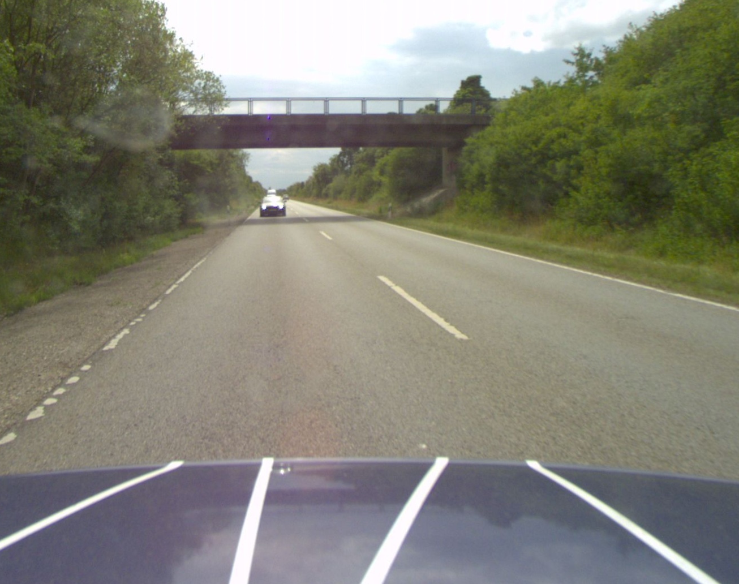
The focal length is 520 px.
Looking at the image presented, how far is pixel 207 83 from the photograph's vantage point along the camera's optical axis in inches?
1004

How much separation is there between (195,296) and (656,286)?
7822 millimetres

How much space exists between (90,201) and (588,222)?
609 inches

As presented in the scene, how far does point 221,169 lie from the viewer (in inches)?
1825

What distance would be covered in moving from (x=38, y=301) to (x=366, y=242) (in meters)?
10.7

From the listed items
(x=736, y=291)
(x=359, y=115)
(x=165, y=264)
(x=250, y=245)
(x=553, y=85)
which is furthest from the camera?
(x=359, y=115)

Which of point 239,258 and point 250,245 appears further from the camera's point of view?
point 250,245

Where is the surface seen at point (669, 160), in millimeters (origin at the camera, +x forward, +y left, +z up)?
(16593, -8474, 3961)

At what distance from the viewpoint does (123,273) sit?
486 inches

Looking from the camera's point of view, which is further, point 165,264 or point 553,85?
point 553,85

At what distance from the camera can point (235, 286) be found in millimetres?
9281

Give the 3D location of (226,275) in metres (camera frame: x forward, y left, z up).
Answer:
(10.39, 3.01, 0.31)

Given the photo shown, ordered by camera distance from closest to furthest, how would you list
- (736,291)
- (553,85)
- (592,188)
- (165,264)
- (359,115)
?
(736,291)
(165,264)
(592,188)
(553,85)
(359,115)

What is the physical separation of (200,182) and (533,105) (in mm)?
26913

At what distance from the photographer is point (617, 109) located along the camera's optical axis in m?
20.3

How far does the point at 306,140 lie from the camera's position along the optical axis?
32.5 meters

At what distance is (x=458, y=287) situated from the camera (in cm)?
922

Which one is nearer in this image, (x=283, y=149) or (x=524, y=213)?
(x=524, y=213)

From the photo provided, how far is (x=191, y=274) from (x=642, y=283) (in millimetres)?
8419

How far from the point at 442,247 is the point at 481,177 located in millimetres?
13482

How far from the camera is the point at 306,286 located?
30.7 feet

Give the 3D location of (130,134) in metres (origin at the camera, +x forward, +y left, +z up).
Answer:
(16.82, 8.69, 5.59)

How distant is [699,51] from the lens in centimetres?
1773
